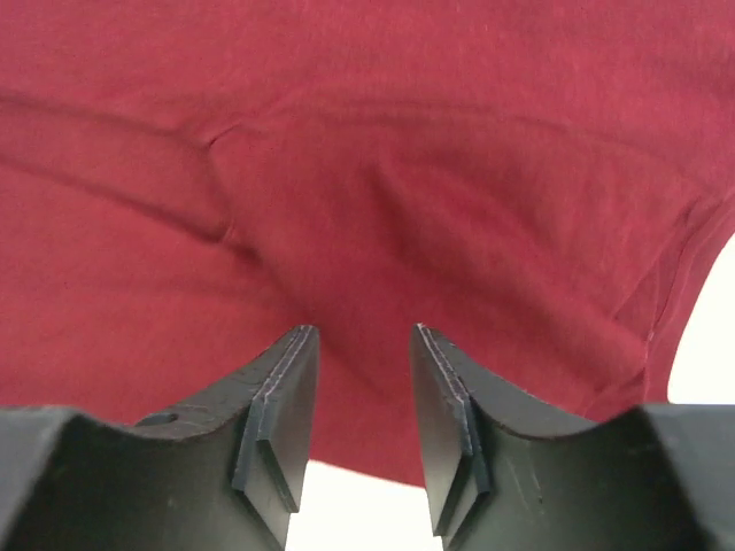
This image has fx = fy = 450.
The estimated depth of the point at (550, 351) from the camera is 22 cm.
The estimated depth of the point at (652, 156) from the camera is 20 cm.
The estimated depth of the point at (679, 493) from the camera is 3 cm.
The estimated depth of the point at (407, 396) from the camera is 22 cm.
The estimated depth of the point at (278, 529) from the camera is 9 cm.
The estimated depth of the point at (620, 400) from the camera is 24 cm.
